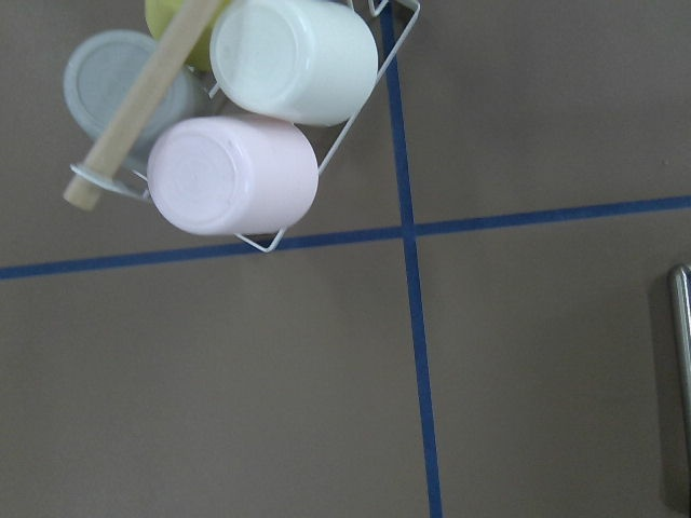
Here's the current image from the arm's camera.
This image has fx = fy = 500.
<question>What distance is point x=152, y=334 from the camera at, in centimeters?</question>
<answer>Somewhere near 40.4cm.</answer>
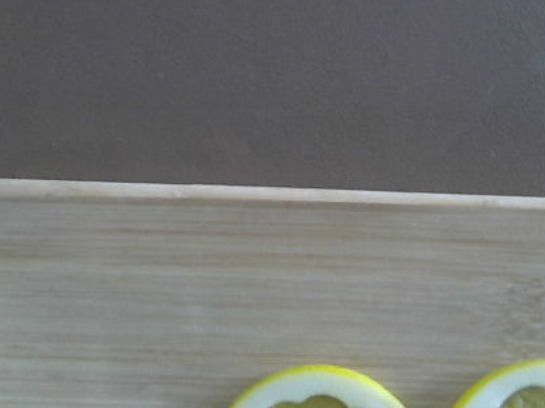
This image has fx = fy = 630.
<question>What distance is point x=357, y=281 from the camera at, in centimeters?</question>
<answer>Somewhere near 16.6cm.</answer>
